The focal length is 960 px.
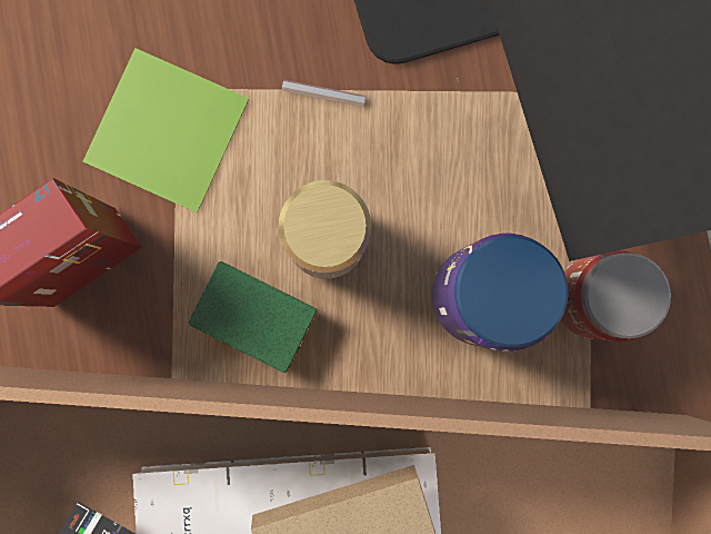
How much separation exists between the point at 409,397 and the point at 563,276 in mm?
179

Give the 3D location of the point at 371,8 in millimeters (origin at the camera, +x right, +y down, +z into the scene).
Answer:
(13, -215, 804)

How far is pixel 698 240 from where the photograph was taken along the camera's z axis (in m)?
0.81

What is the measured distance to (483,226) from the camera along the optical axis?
0.81 m

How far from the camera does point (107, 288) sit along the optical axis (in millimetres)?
798

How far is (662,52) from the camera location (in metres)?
0.43

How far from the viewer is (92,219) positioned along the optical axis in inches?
26.04

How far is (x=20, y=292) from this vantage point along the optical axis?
0.67 meters

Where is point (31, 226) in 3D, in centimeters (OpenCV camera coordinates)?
(-21.1, -2.6, 61.9)

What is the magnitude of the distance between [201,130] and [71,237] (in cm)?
21.2

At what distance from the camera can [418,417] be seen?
24.79 inches

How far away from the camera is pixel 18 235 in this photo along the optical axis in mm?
619

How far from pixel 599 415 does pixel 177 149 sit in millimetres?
399

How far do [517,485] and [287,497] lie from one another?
19.0cm

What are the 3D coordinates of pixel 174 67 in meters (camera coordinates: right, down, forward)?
(-0.152, -0.167, 0.803)

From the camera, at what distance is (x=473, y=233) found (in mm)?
805
